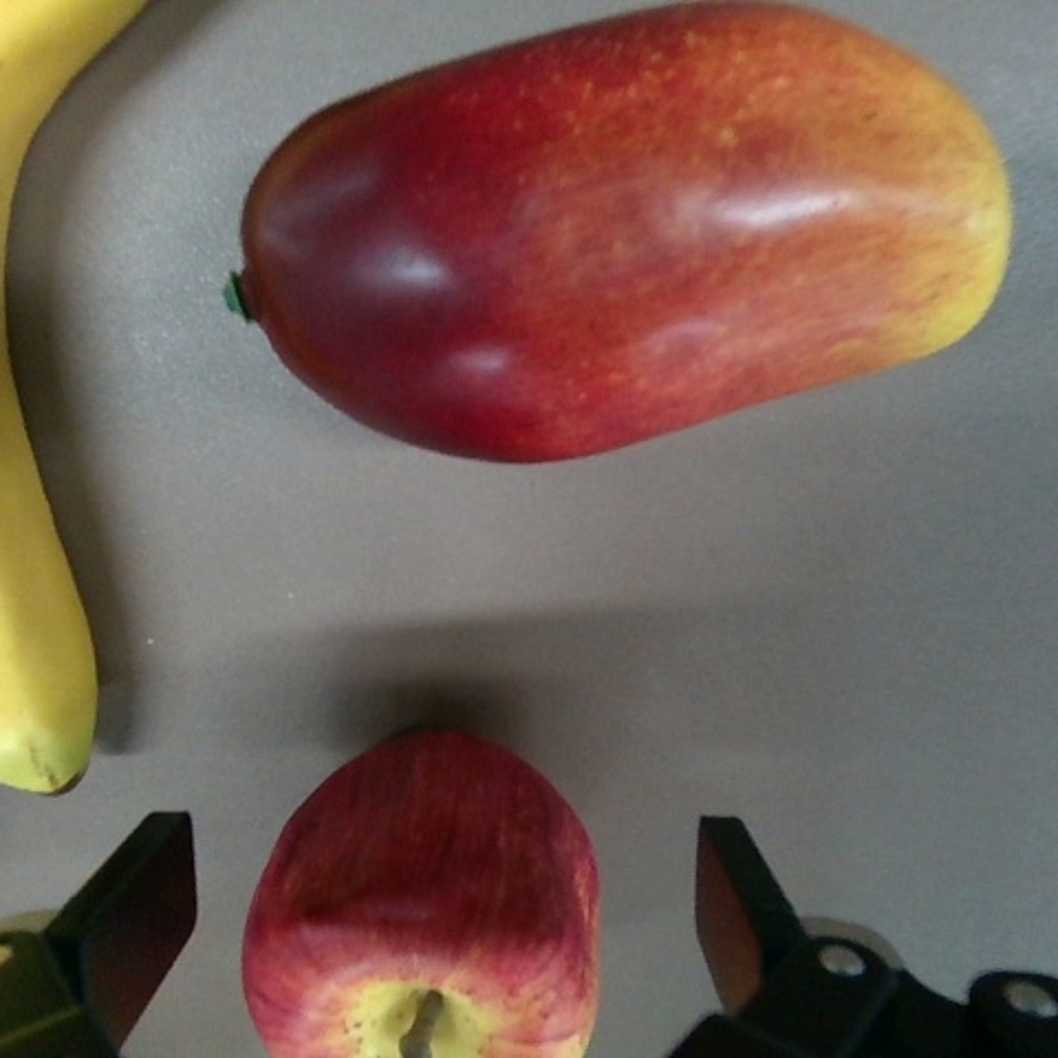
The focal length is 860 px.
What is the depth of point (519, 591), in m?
0.190
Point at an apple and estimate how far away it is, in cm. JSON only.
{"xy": [426, 915], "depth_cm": 14.2}
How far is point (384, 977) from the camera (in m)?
0.143
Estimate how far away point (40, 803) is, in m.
0.213
